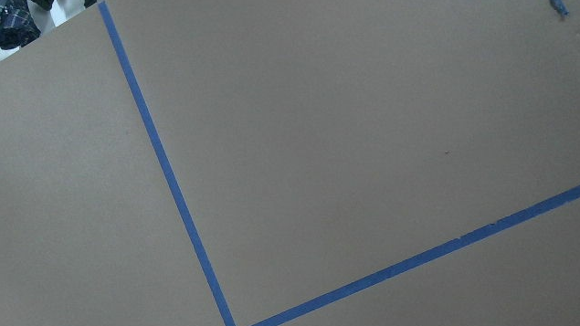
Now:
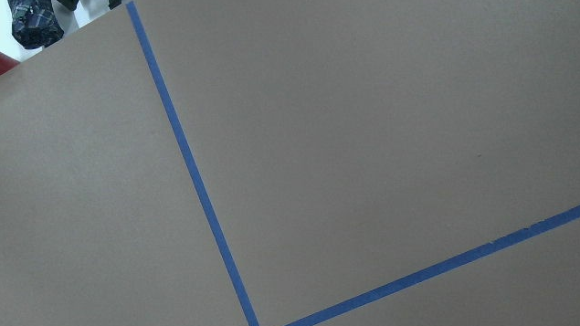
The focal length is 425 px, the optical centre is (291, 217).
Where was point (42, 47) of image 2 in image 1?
[19, 47]
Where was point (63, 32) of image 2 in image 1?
[39, 31]
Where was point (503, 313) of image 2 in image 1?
[472, 306]
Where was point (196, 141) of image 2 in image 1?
[170, 140]
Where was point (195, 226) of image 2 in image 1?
[170, 225]
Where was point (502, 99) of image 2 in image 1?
[469, 95]
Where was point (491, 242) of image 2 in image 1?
[460, 236]
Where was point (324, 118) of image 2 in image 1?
[296, 116]
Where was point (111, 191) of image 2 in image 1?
[87, 191]
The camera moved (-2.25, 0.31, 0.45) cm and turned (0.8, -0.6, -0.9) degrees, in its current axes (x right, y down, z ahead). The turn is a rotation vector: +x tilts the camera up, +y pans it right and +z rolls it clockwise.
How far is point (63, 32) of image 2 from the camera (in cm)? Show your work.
Match in image 1: (39, 31)
Lens distortion: small
Without the rotation = (39, 31) rotated by (-0.8, 0.6, 0.9) degrees = (49, 35)
Disparity in x = 49 - 63 = -14 px
Pixels from centre = 49 - 291 = -242 px
Depth = (focal length * move right - pixels from centre * move ahead) / disparity = (425 * (-2.25) - (-242) * 0.45) / (-14) = (-956.25 - (-108.9)) / (-14) = -847.35 / (-14) = 60.5 cm
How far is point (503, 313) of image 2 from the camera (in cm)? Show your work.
Match in image 1: (472, 306)
Lens distortion: small
Without the rotation = (472, 306) rotated by (-0.8, 0.6, 0.9) degrees = (476, 316)
Disparity in x = 476 - 503 = -27 px
Pixels from centre = 476 - 291 = 185 px
Depth = (focal length * move right - pixels from centre * move ahead) / disparity = (425 * (-2.25) - 185 * 0.45) / (-27) = (-956.25 - 83.25) / (-27) = -1039.5 / (-27) = 38.5 cm
